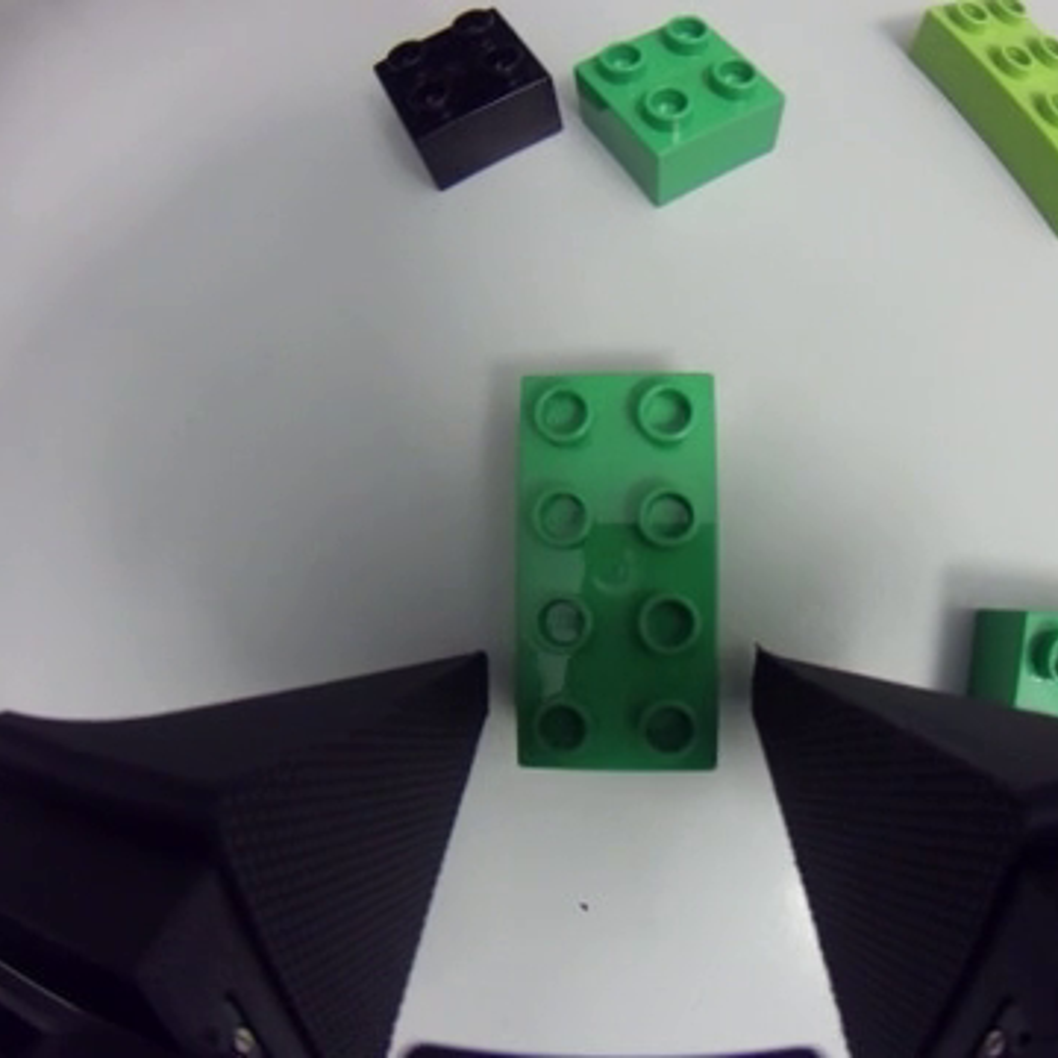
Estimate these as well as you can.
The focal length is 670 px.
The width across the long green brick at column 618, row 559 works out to 3.1 centimetres.
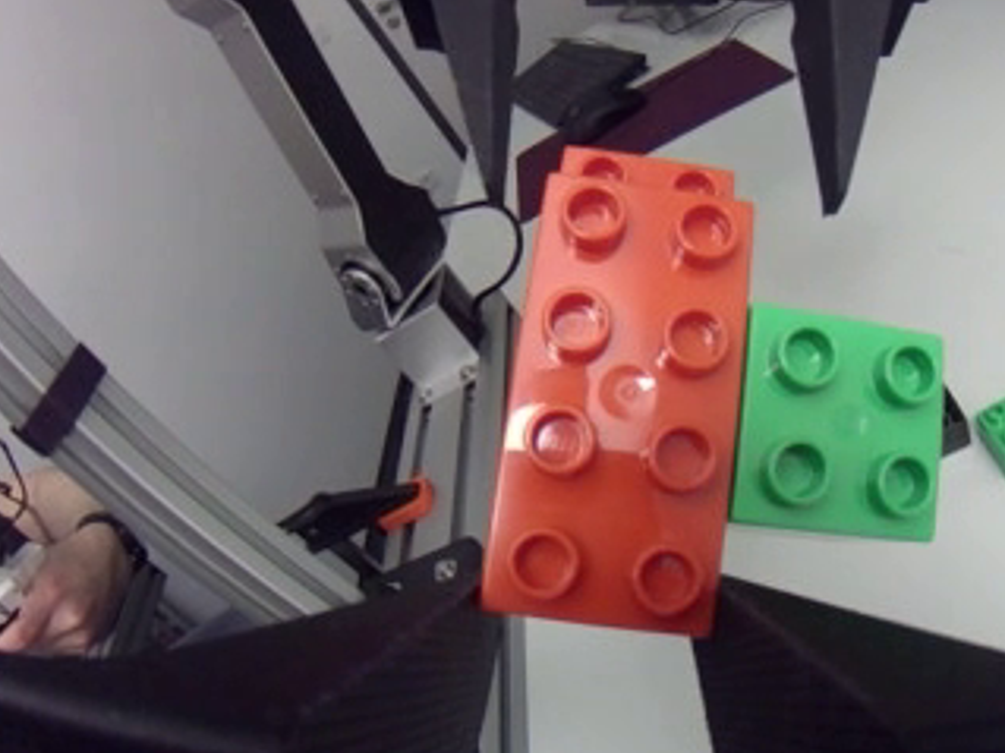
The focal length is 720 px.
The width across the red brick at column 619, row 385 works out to 3.0 centimetres.
